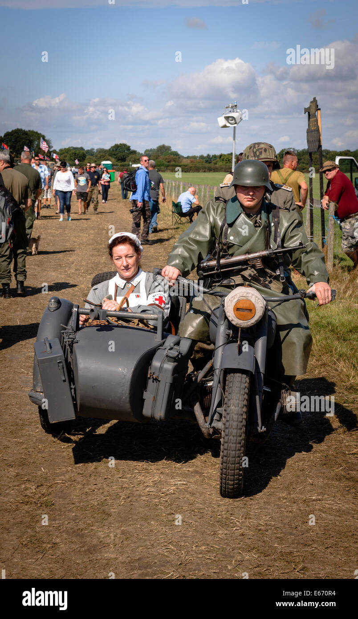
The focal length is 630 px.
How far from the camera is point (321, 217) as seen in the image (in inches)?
497

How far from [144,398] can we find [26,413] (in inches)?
75.7

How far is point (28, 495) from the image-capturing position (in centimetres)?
389

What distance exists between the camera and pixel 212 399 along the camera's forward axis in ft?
12.6

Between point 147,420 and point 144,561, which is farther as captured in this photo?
point 147,420

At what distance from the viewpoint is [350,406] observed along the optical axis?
5.65m

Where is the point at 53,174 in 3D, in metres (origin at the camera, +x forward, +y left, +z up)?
(37.69, 7.55, 8.14)

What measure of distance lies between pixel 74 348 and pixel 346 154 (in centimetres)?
4450

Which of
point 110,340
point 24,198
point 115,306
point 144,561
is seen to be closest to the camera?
point 144,561

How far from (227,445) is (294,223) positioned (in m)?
1.66

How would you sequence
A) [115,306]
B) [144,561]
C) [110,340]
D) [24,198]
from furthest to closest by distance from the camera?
1. [24,198]
2. [115,306]
3. [110,340]
4. [144,561]

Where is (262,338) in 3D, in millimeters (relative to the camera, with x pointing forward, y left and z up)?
(3811, -509, -175)

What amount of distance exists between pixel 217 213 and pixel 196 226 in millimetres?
181

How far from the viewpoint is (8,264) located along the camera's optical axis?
9.48 m

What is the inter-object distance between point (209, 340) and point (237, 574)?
5.40ft

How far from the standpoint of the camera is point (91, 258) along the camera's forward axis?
1527 centimetres

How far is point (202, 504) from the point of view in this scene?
381 cm

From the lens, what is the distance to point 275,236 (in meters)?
4.32

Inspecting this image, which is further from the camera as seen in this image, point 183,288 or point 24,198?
point 24,198

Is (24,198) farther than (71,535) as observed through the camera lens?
Yes

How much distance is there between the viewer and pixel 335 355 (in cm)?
684
